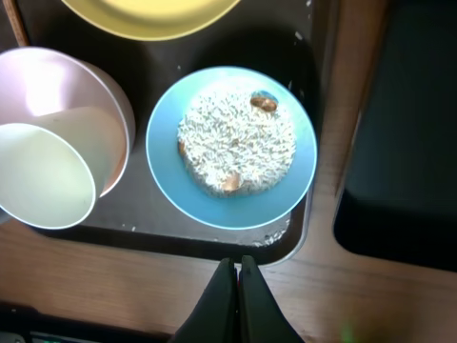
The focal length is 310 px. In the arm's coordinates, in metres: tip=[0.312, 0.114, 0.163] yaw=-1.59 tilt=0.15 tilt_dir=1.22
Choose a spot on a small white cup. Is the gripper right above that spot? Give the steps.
Small white cup: at (47, 158)
Where the gripper would land: (264, 139)
Gap right in the image ≈ -0.147 m
Gap up in the image ≈ -0.004 m
Image right, in the arm's axes = (cos(yaw), sin(yaw)) = (cos(-1.59), sin(-1.59)) = (-0.019, -1.000)
Image up, in the arm's axes = (-sin(yaw), cos(yaw)) = (1.000, -0.019)
Move = gap right × image right + gap up × image up = -0.147 × (-0.019, -1.000) + (-0.004) × (1.000, -0.019) = (-0.001, 0.147) m
Goal = tip + move = (0.312, 0.114) + (-0.001, 0.147) = (0.311, 0.261) m
Distance to move = √((-0.001)² + 0.147²) = 0.147 m
Lined up (within 0.02 m)? 0.147 ≥ 0.02, so no
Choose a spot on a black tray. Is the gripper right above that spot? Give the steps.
Black tray: at (251, 41)
Where the gripper would land: (264, 139)
Gap right in the image ≈ -0.012 m
Gap up in the image ≈ 0.072 m
Image right, in the arm's axes = (cos(yaw), sin(yaw)) = (cos(-1.59), sin(-1.59)) = (-0.019, -1.000)
Image up, in the arm's axes = (-sin(yaw), cos(yaw)) = (1.000, -0.019)
Move = gap right × image right + gap up × image up = -0.012 × (-0.019, -1.000) + 0.072 × (1.000, -0.019) = (0.072, 0.011) m
Goal = tip + move = (0.312, 0.114) + (0.072, 0.011) = (0.384, 0.125) m
Distance to move = √(0.072² + 0.011²) = 0.073 m
Lined up (within 0.02 m)? 0.073 ≥ 0.02, so no
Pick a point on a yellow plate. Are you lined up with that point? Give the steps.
Yellow plate: at (137, 19)
Where the gripper would land: (264, 139)
Gap right in the image ≈ -0.096 m
Gap up in the image ≈ 0.087 m
Image right, in the arm's axes = (cos(yaw), sin(yaw)) = (cos(-1.59), sin(-1.59)) = (-0.019, -1.000)
Image up, in the arm's axes = (-sin(yaw), cos(yaw)) = (1.000, -0.019)
Move = gap right × image right + gap up × image up = -0.096 × (-0.019, -1.000) + 0.087 × (1.000, -0.019) = (0.089, 0.094) m
Goal = tip + move = (0.312, 0.114) + (0.089, 0.094) = (0.401, 0.208) m
Distance to move = √(0.089² + 0.094²) = 0.129 m
Lined up (within 0.02 m)? 0.129 ≥ 0.02, so no
